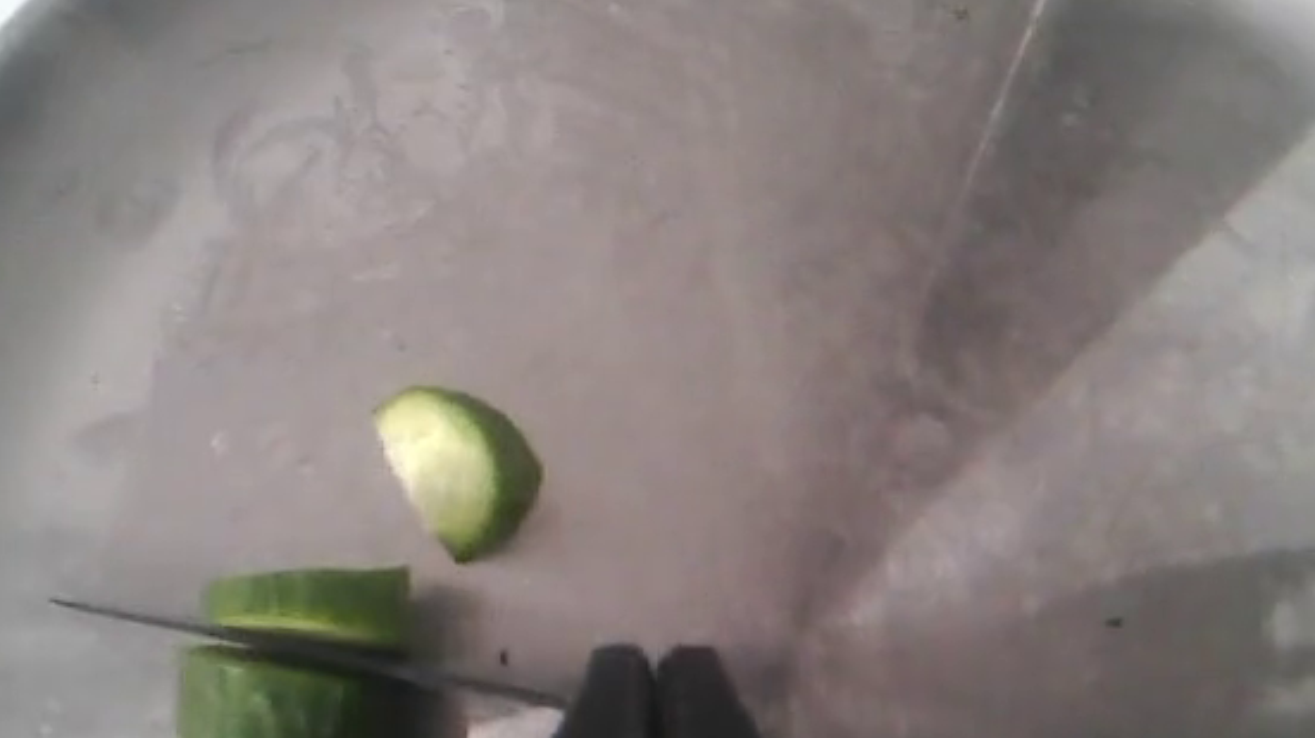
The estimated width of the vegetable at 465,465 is 0.6 inches.
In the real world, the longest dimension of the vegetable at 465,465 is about 0.9 inches.
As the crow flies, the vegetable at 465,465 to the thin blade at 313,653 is 1.2 inches.
